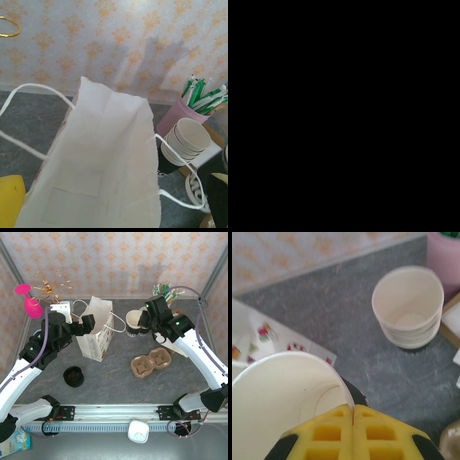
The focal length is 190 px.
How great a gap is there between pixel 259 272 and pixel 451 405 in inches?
25.66

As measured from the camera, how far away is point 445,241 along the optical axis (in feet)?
0.840

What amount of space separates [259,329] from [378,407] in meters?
0.261

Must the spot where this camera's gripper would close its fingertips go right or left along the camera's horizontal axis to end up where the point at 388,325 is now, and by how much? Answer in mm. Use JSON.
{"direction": "right", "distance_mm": 49}

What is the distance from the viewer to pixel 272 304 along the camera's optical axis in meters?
0.572

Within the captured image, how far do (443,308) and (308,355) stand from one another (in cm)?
31.1

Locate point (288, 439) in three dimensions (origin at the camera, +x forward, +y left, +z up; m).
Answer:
(0.062, 0.019, -0.031)

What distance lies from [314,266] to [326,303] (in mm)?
154

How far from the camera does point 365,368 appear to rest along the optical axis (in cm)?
40.4

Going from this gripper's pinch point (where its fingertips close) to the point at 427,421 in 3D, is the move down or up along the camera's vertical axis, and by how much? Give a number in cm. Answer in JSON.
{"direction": "down", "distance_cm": 10.3}

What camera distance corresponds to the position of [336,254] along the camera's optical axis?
54.9 centimetres

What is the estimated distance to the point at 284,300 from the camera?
55.9cm

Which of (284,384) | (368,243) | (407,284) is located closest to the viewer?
(284,384)

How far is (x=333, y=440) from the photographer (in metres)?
0.073

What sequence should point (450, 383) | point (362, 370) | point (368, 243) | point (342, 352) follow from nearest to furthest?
1. point (450, 383)
2. point (362, 370)
3. point (342, 352)
4. point (368, 243)

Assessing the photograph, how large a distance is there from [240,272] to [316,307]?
31.2 centimetres

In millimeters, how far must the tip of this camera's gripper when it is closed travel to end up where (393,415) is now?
294

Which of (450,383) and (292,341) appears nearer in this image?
(292,341)

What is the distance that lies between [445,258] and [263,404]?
12.55 inches

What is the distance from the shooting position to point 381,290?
0.246 meters

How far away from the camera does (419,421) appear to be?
33.7cm

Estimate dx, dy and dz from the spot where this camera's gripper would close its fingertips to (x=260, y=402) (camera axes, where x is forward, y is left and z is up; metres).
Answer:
(0.035, 0.063, -0.004)

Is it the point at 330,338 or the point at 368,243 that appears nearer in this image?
the point at 330,338

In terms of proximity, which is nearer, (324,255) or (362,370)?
(362,370)

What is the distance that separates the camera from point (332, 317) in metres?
0.477

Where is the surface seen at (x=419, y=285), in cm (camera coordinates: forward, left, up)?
(23.1, -9.4, 7.7)

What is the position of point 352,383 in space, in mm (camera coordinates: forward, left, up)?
(406, -14, -82)
